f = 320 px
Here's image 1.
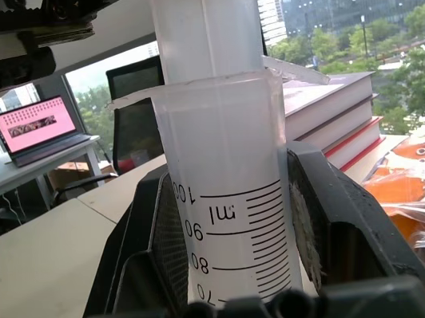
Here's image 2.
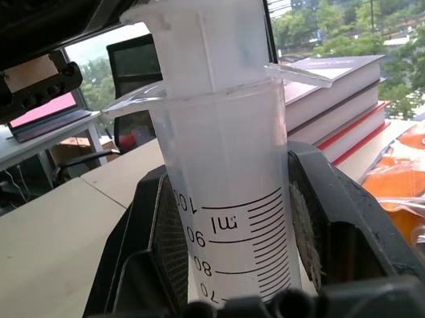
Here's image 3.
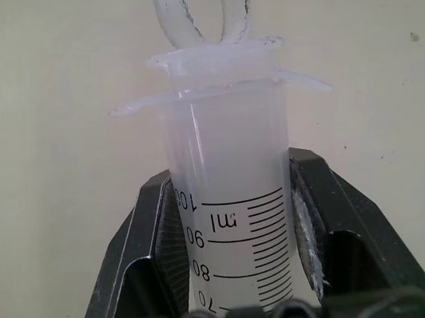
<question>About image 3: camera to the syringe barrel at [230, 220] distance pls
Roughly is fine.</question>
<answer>78 mm</answer>
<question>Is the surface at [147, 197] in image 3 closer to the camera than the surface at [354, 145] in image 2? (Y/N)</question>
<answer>Y</answer>
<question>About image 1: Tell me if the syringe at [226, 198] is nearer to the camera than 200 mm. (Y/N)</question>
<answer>Y</answer>
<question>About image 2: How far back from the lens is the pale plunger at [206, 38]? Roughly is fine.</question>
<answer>68 mm</answer>
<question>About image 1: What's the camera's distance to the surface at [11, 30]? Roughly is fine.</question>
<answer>94 mm</answer>
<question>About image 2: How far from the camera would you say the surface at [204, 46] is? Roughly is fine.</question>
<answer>68 mm</answer>
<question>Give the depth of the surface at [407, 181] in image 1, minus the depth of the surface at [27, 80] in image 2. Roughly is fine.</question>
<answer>147 mm</answer>
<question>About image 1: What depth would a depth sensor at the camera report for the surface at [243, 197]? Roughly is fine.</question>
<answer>82 mm</answer>
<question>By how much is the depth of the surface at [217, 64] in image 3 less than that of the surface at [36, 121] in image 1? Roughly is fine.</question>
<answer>1366 mm</answer>
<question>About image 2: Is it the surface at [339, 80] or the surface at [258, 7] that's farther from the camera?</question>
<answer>the surface at [339, 80]</answer>
